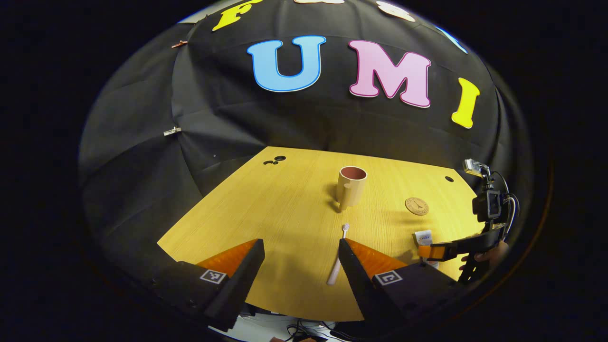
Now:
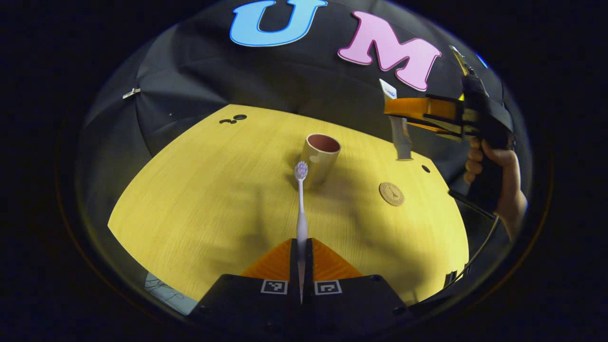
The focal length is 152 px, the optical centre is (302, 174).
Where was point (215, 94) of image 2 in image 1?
[252, 136]
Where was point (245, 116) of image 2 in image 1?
[284, 157]
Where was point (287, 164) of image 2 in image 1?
[326, 193]
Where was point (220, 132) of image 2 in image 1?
[265, 172]
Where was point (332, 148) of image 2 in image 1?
[362, 176]
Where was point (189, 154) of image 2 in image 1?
[243, 189]
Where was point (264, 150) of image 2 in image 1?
[307, 184]
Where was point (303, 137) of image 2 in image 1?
[336, 170]
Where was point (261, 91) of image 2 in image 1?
[294, 133]
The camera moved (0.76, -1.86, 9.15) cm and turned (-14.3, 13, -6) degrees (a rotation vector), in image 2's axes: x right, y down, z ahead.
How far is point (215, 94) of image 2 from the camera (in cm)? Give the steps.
Same point in image 1: (252, 136)
Lens distortion: too large to triangulate
Depth ≈ 49.2 cm
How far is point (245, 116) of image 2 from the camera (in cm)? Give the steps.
Same point in image 1: (284, 157)
Lens distortion: too large to triangulate
Depth ≈ 51.8 cm
